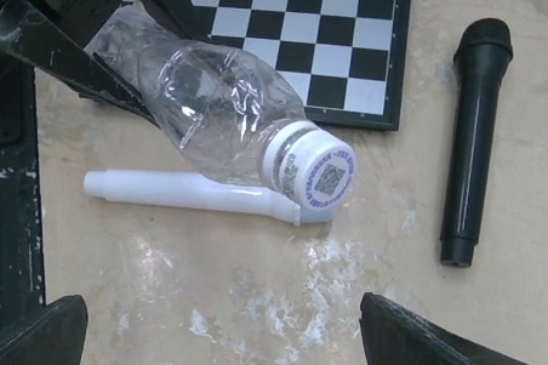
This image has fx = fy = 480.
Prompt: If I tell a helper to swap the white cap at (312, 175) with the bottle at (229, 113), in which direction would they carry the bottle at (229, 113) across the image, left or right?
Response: right

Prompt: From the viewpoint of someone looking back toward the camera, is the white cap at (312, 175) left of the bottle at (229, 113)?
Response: yes

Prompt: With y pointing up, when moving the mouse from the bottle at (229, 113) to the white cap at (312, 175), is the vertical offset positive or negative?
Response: negative

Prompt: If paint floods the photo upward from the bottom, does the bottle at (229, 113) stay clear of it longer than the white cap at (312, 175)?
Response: yes

